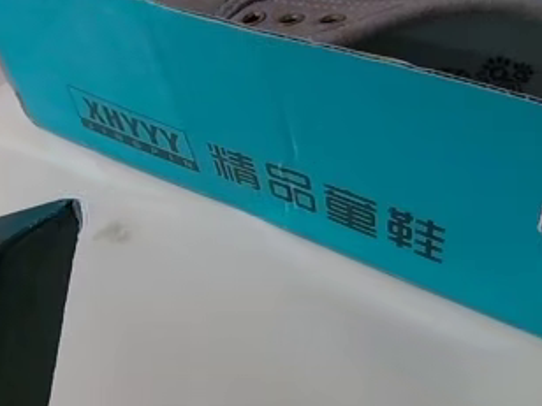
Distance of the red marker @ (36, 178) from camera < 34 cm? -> No red marker visible.
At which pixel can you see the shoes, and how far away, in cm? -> (396, 6), 19.9 cm
